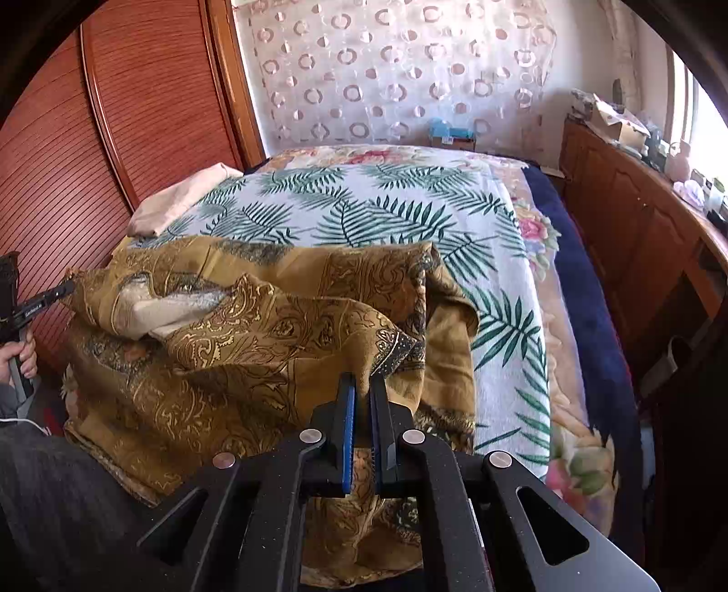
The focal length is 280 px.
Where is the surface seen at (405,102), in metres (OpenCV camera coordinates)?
(0.277, -1.389, 1.512)

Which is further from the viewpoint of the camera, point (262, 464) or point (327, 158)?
point (327, 158)

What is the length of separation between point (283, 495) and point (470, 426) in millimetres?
115

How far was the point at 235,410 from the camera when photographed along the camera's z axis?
0.14 meters

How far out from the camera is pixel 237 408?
5.55 inches

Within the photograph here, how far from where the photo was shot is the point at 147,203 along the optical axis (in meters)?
0.41

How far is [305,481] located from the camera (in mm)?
62

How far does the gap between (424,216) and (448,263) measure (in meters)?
0.09

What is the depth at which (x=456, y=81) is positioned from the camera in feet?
4.29

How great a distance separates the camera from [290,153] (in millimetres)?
1281

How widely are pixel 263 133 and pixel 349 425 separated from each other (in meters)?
2.49

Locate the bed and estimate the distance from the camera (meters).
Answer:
(387, 205), 0.323 meters

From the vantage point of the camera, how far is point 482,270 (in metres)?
0.23

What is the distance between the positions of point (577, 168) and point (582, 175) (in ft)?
0.26

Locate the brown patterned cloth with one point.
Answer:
(273,328)

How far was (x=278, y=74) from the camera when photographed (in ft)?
4.87

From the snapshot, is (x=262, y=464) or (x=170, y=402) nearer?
(x=262, y=464)

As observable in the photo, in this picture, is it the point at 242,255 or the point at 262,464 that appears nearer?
the point at 262,464

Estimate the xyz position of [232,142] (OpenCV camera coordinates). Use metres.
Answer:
(-0.639, -0.826, 1.114)
